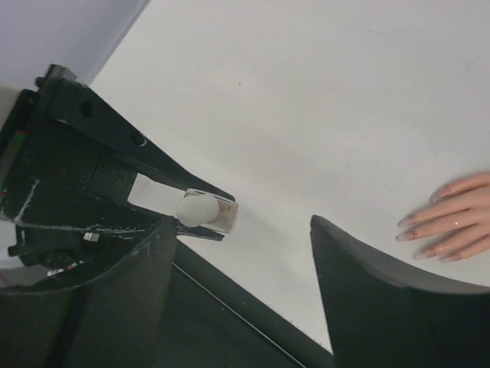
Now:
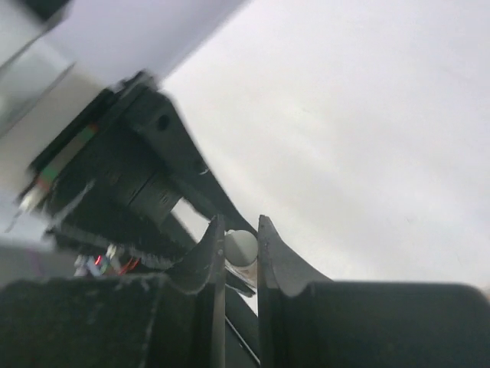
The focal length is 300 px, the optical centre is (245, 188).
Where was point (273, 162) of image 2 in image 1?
[219, 131]
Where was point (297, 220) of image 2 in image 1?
[249, 179]
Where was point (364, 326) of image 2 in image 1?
on the gripper
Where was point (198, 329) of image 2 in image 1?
on the gripper
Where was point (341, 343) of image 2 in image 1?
on the gripper
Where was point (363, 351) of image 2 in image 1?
on the gripper
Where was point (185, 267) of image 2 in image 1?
on the gripper
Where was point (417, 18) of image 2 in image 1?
out of view
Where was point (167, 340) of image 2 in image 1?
on the gripper
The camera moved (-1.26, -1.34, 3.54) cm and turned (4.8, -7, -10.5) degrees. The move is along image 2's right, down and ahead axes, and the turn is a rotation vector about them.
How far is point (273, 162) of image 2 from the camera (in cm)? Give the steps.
Same point in image 1: (219, 131)
Lens distortion: small
Corrected for the turn = (219, 131) rotated by (-4.8, 7, 10.5) degrees = (264, 156)
Shift in x = 264 - 273 = -9 px, too small to triangulate
Depth ≈ 46.0 cm
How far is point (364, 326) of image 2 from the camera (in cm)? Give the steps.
Same point in image 1: it moves with the camera, so can't triangulate
Depth ≈ 3.2 cm
